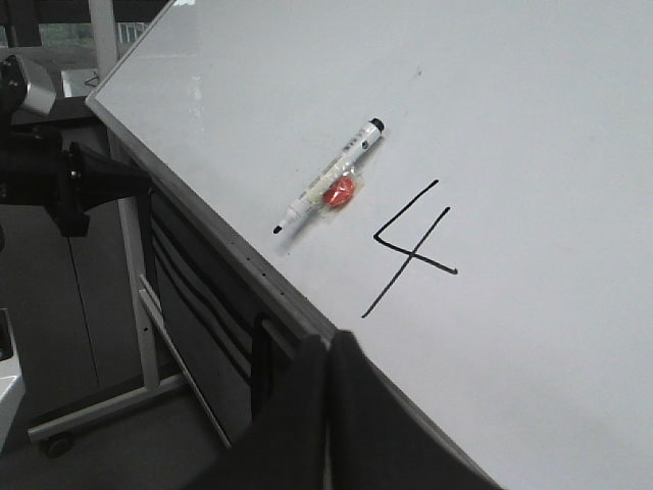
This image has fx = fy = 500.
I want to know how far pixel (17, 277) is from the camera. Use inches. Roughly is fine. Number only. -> 42
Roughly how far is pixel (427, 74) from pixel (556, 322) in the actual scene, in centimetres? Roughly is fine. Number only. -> 25
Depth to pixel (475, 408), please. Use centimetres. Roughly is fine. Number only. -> 29
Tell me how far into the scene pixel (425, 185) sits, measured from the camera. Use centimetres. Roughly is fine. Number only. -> 38
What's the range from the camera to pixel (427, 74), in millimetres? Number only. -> 438
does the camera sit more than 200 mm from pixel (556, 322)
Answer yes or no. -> Yes
